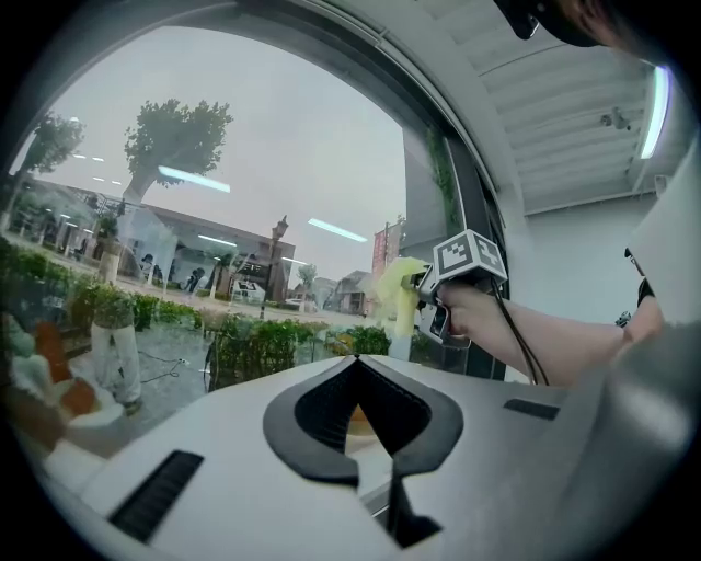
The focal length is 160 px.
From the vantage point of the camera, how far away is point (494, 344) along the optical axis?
164mm

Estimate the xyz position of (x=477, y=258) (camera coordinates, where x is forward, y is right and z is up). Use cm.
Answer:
(18.2, 15.9, 2.4)

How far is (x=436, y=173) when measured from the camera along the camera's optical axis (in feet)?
3.005

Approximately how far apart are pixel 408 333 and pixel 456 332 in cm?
11.2

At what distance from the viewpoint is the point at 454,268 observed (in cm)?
20.6

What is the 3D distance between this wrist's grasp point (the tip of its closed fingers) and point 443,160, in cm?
130.8

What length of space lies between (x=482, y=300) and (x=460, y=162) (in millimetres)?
1128

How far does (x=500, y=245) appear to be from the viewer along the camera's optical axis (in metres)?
1.127

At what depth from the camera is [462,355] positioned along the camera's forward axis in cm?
63.3

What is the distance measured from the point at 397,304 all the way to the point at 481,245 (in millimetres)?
198

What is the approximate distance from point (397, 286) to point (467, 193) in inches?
33.96

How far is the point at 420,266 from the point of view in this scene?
32.4 centimetres

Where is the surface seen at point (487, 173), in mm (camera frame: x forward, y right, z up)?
(1141, 1273, 973)

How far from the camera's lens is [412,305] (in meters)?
0.323

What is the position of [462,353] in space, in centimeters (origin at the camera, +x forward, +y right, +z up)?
(63.6, 50.5, -35.0)

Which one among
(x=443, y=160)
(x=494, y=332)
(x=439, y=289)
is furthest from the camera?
(x=443, y=160)

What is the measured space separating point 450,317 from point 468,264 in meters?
0.082

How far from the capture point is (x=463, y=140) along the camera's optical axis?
24.33 inches

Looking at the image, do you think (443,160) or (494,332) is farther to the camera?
(443,160)

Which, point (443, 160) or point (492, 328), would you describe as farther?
point (443, 160)

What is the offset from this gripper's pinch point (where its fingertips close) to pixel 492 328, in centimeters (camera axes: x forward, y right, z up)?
(5.7, 16.8, -1.1)

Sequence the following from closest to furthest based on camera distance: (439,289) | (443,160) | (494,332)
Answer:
(494,332) < (439,289) < (443,160)

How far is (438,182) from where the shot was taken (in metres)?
0.900

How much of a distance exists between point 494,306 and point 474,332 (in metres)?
0.043
